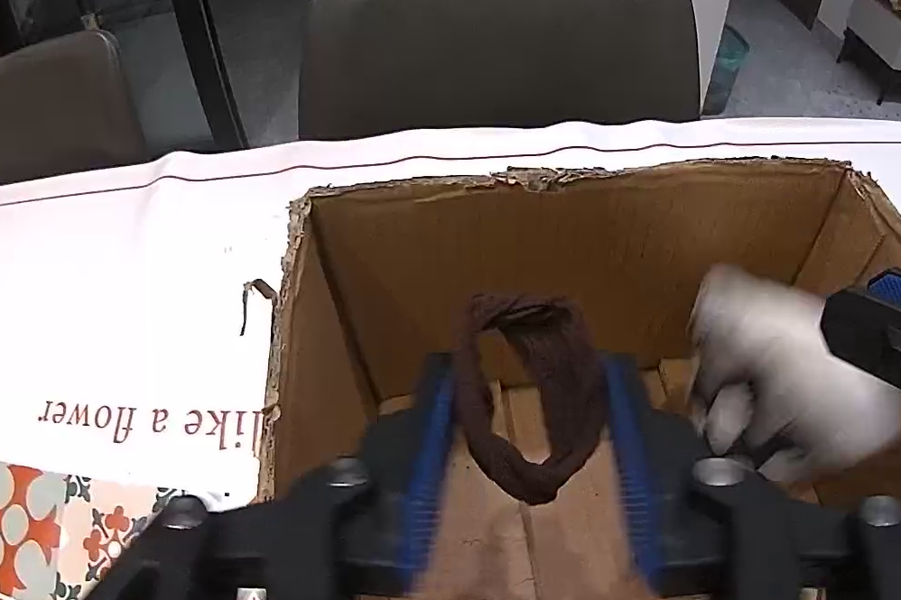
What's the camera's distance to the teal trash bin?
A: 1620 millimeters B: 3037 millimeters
A: 1620 millimeters
